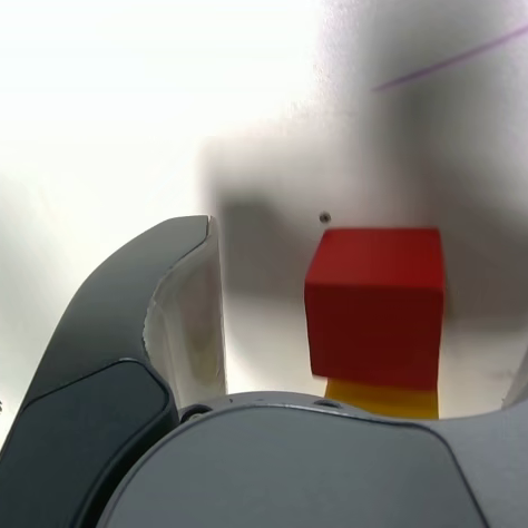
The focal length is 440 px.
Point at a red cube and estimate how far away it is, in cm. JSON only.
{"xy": [375, 280], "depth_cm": 13.1}
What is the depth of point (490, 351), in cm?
16.8
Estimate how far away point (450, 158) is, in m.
0.140
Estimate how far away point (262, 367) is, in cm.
21.8
